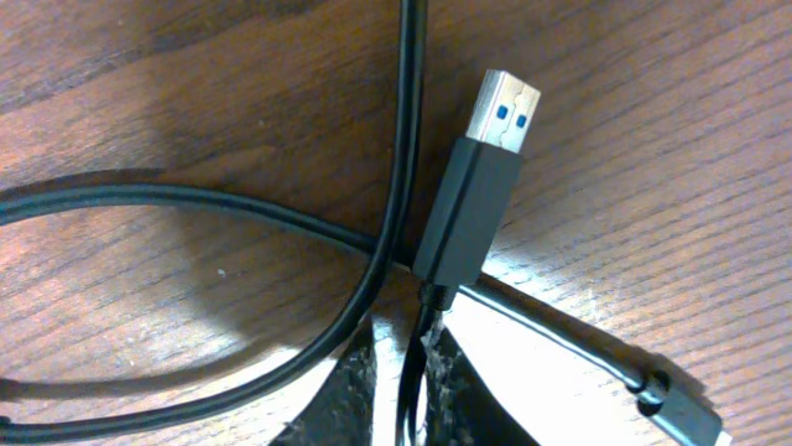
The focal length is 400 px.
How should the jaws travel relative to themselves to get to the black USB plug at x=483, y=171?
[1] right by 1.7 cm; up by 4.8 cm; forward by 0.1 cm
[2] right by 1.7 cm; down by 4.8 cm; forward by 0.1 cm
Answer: 1
